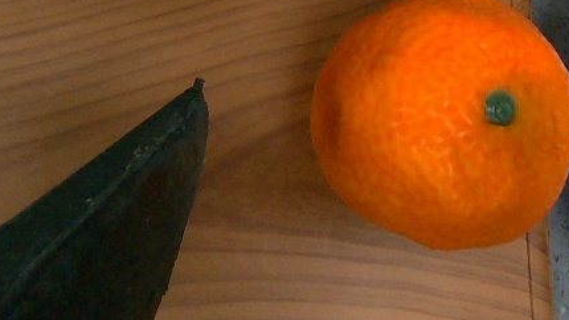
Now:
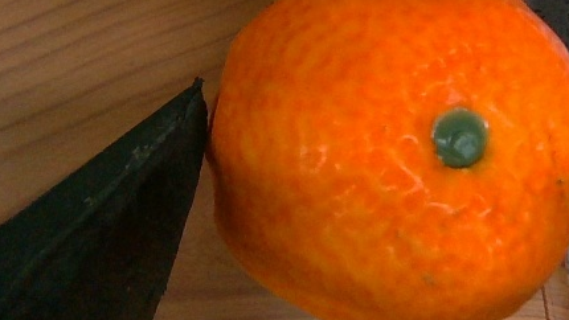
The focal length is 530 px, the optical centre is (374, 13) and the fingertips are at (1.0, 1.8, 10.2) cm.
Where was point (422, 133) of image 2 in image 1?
[479, 99]
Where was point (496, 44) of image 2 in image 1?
[528, 55]
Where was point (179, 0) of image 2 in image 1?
[287, 10]
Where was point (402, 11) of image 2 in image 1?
[475, 24]
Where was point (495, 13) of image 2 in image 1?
[529, 36]
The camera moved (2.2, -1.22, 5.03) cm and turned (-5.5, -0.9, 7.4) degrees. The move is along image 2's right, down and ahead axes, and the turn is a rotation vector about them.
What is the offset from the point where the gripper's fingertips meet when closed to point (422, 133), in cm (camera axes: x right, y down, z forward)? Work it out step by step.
Match in image 1: (479, 99)
Lens distortion: small
Corrected for the turn = (479, 99) rotated by (5.5, 0.9, -7.4) degrees = (493, 33)
Disparity in y = 33 - 133 = -100 px
Pixels from centre = 33 - 13 = 20 px
Depth = (focal length * move down - pixels from centre * move ahead) / disparity = (530 * (-1.22) - 20 * 5.03) / (-100) = (-646.6 - 100.6) / (-100) = -747.2 / (-100) = 7.5 cm
Right of the camera = (x - centre x) * depth / focal length = (422 - 374) * 7.5 / 530 = 0.7 cm
Down from the camera = (y - centre y) * depth / focal length = (133 - 13) * 7.5 / 530 = 1.7 cm
Offset = (right, down, depth) - fingertips = (0.7, 1.7, 7.5) - (1.0, 1.8, 10.2) = (-0.3, -0.1, -2.7) cm
Between the fingers? maybe
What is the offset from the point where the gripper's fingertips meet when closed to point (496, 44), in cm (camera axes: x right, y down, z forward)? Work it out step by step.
Match in image 1: (528, 55)
Lens distortion: small
Corrected for the turn = (528, 55) rotated by (5.5, 0.9, -7.4) degrees = (538, -17)
Disparity in y = -17 - 44 = -61 px
Pixels from centre = -17 - 13 = -30 px
Depth = (focal length * move down - pixels from centre * move ahead) / disparity = (530 * (-1.22) - (-30) * 5.03) / (-61) = (-646.6 - (-150.9)) / (-61) = -495.7 / (-61) = 8.1 cm
Right of the camera = (x - centre x) * depth / focal length = (496 - 374) * 8.1 / 530 = 1.9 cm
Down from the camera = (y - centre y) * depth / focal length = (44 - 13) * 8.1 / 530 = 0.5 cm
Offset = (right, down, depth) - fingertips = (1.9, 0.5, 8.1) - (1.0, 1.8, 10.2) = (0.9, -1.3, -2.1) cm
Between the fingers? no
